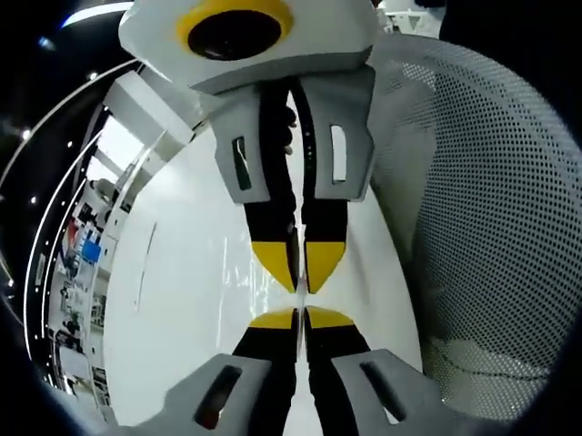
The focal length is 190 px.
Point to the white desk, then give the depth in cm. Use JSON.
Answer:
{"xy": [182, 309], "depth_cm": 26.5}

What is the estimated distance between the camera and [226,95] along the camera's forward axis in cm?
7.3

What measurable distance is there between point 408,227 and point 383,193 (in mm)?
55

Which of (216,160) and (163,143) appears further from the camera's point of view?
(163,143)

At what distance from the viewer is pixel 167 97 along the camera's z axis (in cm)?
335.0

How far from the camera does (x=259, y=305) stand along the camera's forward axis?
21.0 cm

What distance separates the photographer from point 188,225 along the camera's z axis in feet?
1.232

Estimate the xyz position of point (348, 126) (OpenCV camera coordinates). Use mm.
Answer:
(22, -39, 73)

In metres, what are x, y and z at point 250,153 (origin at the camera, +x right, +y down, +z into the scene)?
(-0.022, -0.031, 0.087)

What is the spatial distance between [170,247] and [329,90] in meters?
0.451

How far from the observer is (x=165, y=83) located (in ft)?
9.931

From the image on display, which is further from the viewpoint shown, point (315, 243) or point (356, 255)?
point (356, 255)

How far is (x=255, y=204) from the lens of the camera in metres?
0.099

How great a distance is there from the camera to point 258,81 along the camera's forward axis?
0.066 m

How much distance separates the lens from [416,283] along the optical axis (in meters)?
0.154

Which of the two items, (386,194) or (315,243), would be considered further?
(386,194)

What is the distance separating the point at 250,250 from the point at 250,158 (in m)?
0.191

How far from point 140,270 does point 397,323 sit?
62.6 cm

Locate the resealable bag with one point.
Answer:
[299,304]
